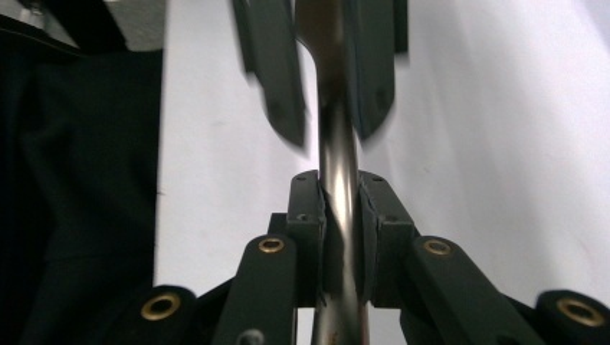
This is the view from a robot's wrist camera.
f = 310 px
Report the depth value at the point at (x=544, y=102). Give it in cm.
15.6 cm.
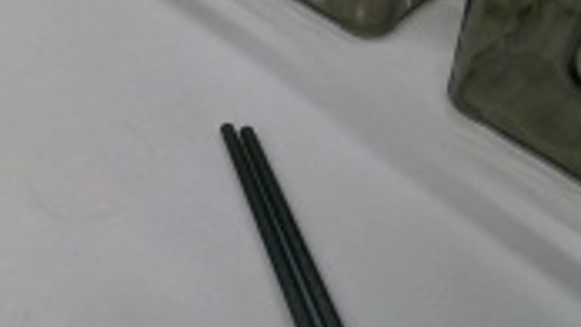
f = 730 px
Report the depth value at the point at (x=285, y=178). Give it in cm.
21.4 cm.
